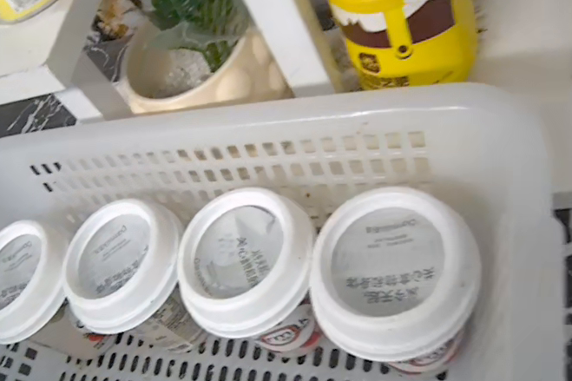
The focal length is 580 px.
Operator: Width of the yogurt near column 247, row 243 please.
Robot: approx. 2.6 in
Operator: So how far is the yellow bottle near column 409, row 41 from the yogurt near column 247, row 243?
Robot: approx. 5.3 in
